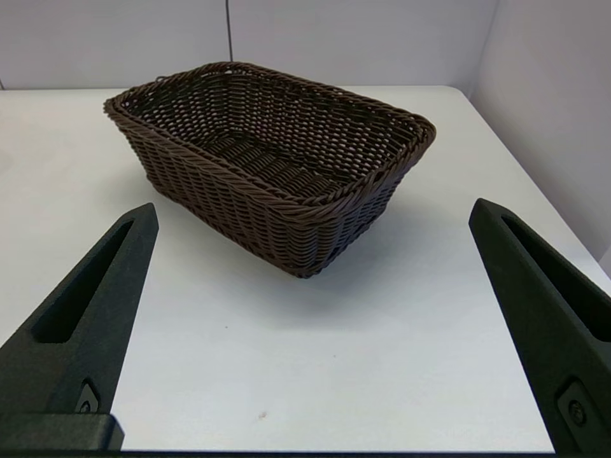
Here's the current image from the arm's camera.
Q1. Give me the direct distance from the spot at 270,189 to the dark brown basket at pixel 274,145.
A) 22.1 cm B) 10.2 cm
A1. A

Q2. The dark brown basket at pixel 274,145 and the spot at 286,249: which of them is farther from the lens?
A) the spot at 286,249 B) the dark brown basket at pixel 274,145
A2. B

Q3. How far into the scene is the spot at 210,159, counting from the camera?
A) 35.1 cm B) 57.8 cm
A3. A

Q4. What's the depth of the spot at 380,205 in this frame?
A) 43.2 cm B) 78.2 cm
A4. A

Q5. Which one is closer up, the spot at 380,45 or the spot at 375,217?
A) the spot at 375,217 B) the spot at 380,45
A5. A

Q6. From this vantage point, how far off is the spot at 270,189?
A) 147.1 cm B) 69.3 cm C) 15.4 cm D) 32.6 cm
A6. D

